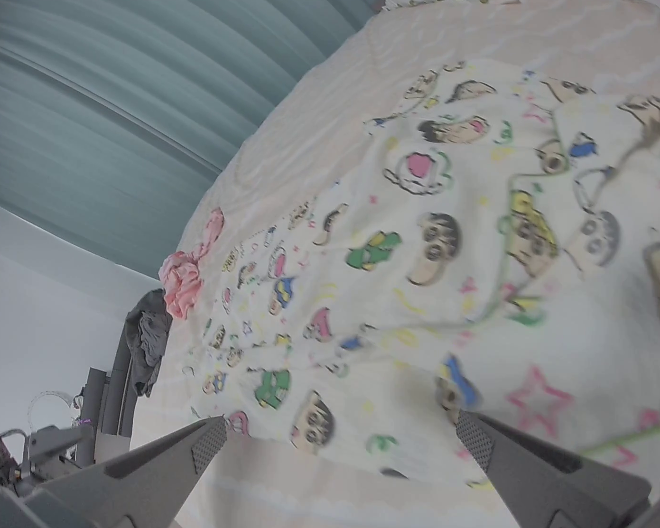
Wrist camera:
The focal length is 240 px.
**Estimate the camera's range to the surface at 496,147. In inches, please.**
5.8

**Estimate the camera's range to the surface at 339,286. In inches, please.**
8.1

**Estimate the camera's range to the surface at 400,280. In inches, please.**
6.5

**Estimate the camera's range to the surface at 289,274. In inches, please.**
11.0

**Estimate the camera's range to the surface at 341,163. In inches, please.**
12.3

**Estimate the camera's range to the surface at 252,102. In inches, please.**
49.2

